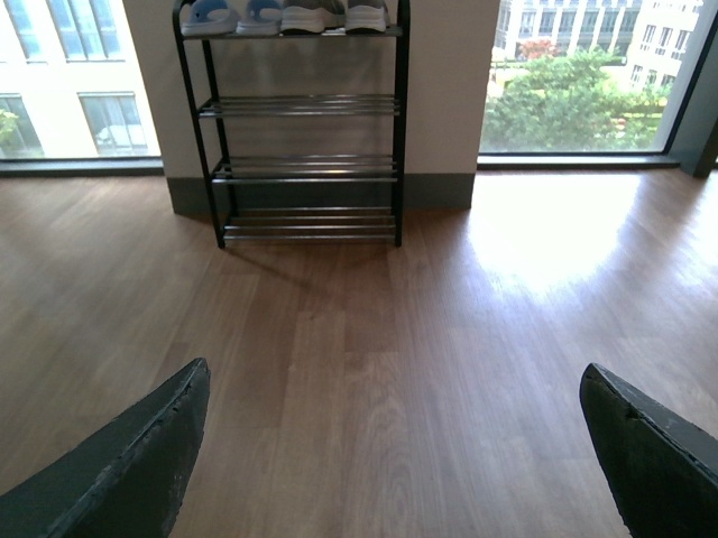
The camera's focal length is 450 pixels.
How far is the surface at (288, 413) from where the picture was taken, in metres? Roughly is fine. About 0.74 metres from the camera.
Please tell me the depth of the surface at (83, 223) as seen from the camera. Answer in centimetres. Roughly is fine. Close to 132 centimetres.
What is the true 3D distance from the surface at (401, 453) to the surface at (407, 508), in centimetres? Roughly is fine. Around 8 centimetres.
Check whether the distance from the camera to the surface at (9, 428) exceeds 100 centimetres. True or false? False
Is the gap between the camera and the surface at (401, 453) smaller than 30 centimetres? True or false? False
